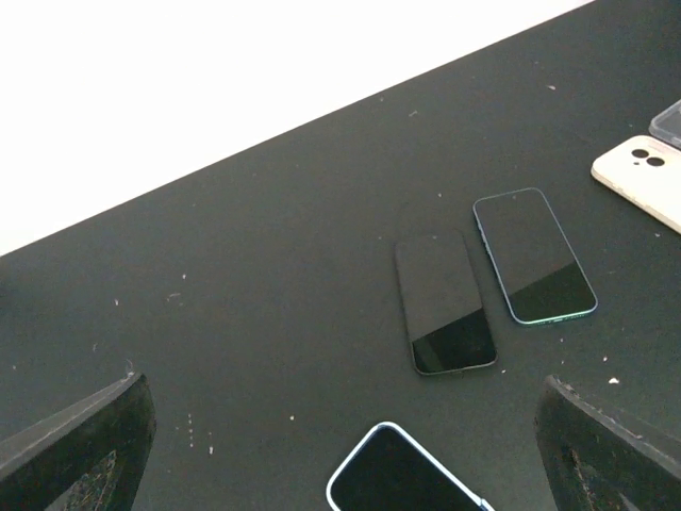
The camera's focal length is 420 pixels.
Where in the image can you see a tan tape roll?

not in view

What's the camera depth reading for pixel (657, 446)? Answer in centimetres.

6.4

Tell me the distance between the camera and the teal-edged phone at (533, 256). Answer in centimetres.

38.7

